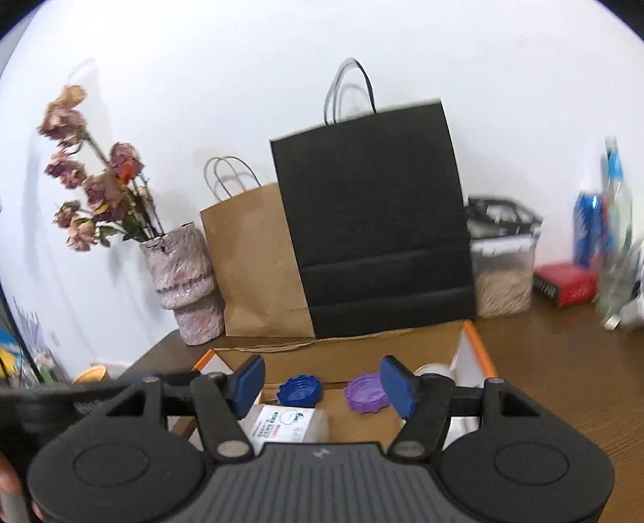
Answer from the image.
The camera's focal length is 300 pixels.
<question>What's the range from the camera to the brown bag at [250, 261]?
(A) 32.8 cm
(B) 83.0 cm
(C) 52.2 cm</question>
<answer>C</answer>
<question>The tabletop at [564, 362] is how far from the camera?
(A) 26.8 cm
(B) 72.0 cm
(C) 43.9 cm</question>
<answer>A</answer>
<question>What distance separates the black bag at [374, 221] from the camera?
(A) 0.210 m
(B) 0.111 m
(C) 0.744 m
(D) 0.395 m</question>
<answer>D</answer>
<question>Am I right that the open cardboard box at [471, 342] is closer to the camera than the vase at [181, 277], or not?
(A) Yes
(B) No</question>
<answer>A</answer>
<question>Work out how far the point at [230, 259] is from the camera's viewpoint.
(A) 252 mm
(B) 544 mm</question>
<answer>B</answer>
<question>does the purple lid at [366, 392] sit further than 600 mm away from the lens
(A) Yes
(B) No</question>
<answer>B</answer>
